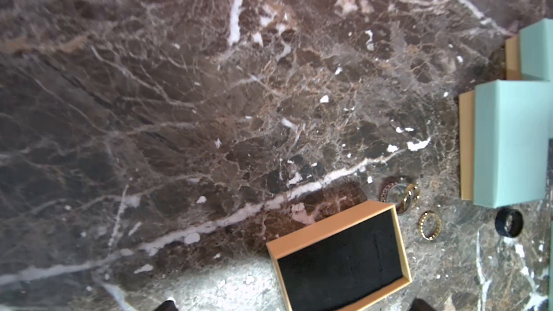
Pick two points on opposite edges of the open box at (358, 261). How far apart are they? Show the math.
Physical span ~ 7.8 cm
Endpoints: (282, 294), (403, 243)
Span in pixels = sqrt((403 - 282)**2 + (294 - 243)**2) = 131 px
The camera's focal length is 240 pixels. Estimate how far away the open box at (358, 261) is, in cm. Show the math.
Depth = focal length * physical span / span in pixels = 240 * 7.8 / 131 = 14.3 cm
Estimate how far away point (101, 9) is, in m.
0.117
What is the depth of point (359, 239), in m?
0.138
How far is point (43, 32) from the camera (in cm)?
11.1
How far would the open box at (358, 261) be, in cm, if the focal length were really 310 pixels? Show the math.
Depth = focal length * physical span / span in pixels = 310 * 7.8 / 131 = 18.5 cm
